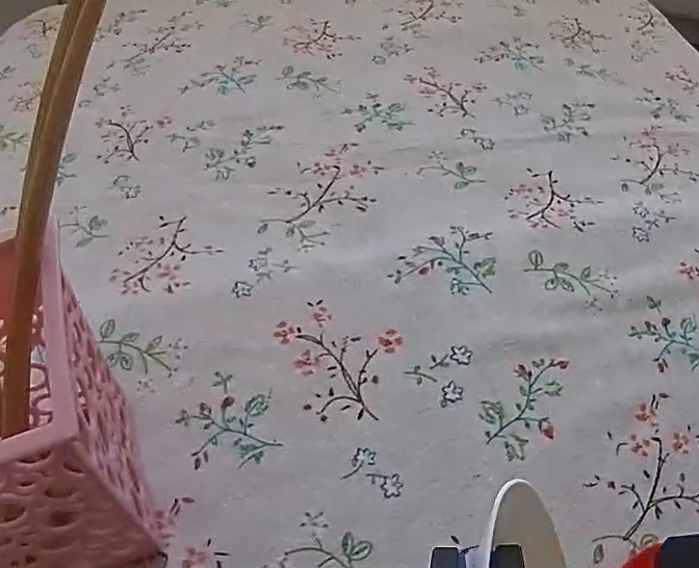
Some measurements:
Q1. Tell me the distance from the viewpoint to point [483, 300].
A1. 28.7 cm.

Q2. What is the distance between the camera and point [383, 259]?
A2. 30.2 cm.

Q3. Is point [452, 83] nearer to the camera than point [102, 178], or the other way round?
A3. Point [102, 178].

